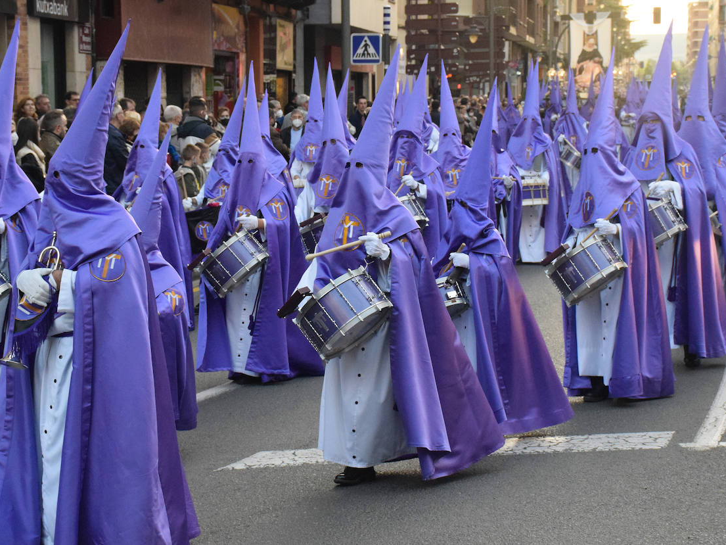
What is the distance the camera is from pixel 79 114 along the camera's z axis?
15.3 feet

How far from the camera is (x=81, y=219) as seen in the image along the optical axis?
4603mm

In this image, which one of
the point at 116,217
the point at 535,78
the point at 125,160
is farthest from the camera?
the point at 535,78

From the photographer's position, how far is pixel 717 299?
8868 mm

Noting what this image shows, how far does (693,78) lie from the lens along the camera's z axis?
9384 mm

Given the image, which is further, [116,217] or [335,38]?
[335,38]

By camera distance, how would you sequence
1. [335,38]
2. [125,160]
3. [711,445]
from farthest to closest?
1. [335,38]
2. [125,160]
3. [711,445]

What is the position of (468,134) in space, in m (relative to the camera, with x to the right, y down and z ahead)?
(2.15, -2.81, 23.77)

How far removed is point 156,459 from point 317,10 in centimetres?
2759

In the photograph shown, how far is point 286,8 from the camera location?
2923 centimetres

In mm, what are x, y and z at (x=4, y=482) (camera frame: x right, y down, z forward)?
(-1409, 823, 4606)

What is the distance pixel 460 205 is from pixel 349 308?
4.87 feet

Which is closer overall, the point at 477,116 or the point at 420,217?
the point at 420,217

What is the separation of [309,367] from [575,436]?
8.45 feet

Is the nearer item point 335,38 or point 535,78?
point 535,78

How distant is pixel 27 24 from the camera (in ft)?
54.0

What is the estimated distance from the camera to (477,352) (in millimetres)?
6727

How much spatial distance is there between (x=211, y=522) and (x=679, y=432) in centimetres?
297

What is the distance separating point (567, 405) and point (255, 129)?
10.9ft

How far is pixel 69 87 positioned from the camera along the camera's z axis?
18179mm

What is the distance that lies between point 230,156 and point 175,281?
3.70m

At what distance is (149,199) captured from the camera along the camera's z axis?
19.4 ft

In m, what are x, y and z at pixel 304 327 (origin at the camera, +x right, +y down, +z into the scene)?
(-0.28, 0.27, 5.63)
